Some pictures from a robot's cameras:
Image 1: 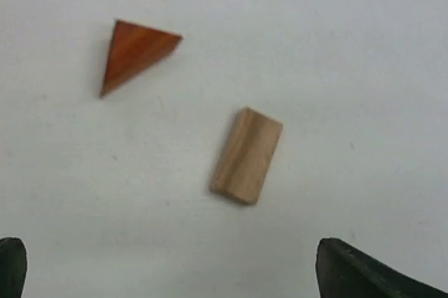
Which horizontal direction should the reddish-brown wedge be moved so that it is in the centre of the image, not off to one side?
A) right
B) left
A)
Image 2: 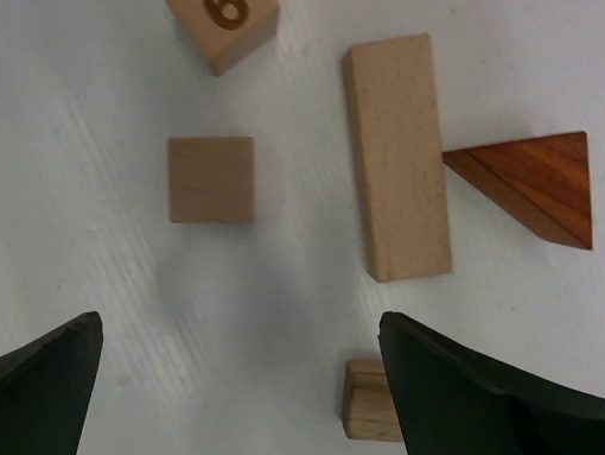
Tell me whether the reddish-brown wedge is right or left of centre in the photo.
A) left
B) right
B)
